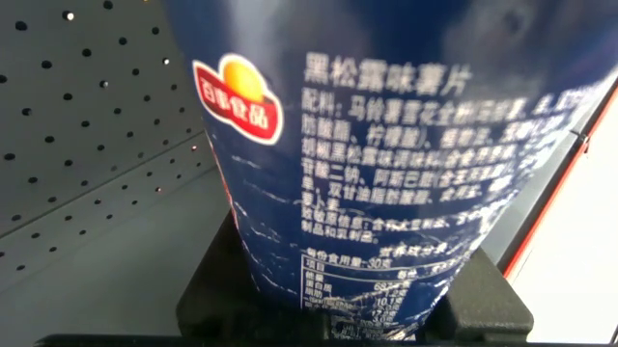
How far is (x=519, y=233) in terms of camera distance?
1.121ft

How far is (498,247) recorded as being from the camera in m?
0.32

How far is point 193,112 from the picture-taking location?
297mm
